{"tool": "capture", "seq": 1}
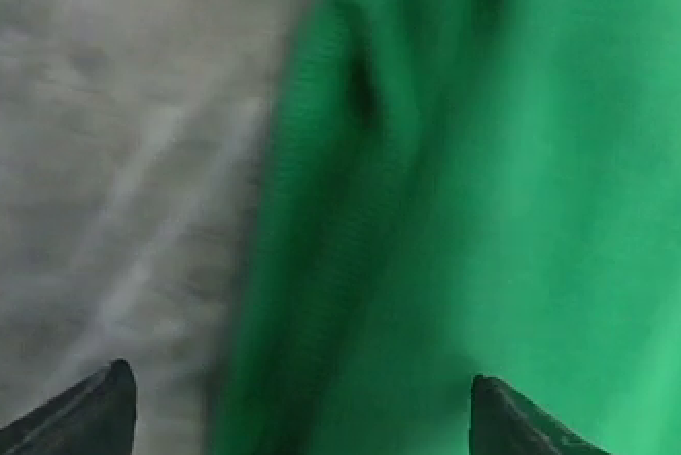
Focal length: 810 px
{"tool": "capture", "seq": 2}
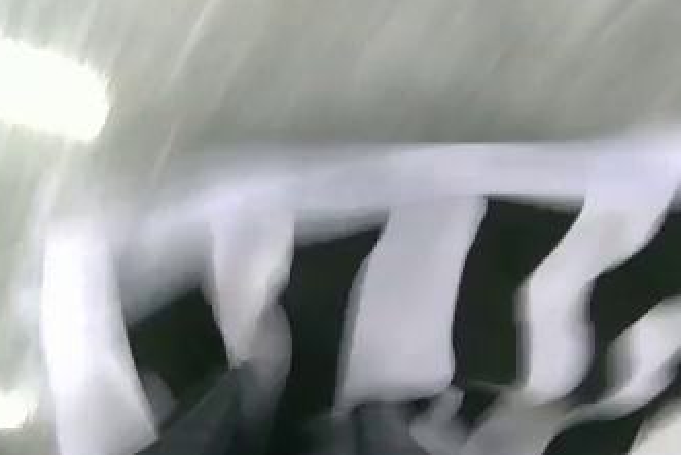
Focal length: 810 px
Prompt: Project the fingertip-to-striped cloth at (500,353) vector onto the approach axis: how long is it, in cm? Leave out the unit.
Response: 1.9

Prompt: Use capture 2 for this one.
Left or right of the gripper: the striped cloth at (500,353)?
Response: right

